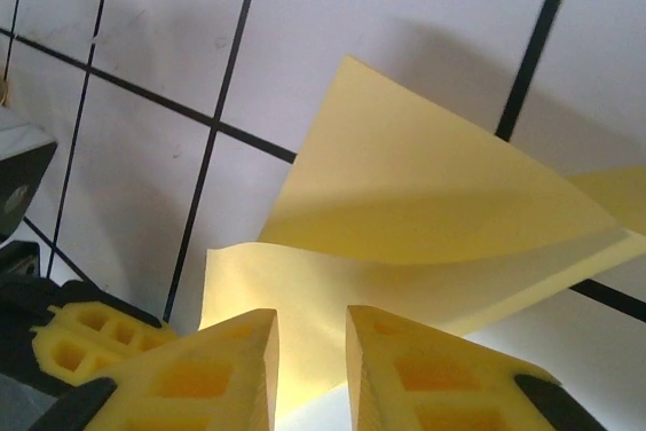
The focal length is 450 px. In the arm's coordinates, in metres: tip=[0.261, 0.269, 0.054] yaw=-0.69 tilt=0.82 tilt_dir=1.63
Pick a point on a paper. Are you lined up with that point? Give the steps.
Paper: pixel (434, 225)
Where the gripper would land if lowered straight down: (394, 298)
Gap right in the image ≈ 0.013 m
Gap up in the image ≈ 0.019 m
Image right, in the arm's axes = (cos(yaw), sin(yaw)) = (cos(-0.69), sin(-0.69)) = (0.771, -0.637)
Image up, in the arm's axes = (-sin(yaw), cos(yaw)) = (0.637, 0.771)
Move = gap right × image right + gap up × image up = 0.013 × (0.771, -0.637) + 0.019 × (0.637, 0.771) = (0.022, 0.006) m
New position = tip + move = (0.261, 0.269) + (0.022, 0.006) = (0.283, 0.275) m
Length of the move = √(0.022² + 0.006²) = 0.023 m
Lined up (within 0.02 m)? 0.023 ≥ 0.02, so no
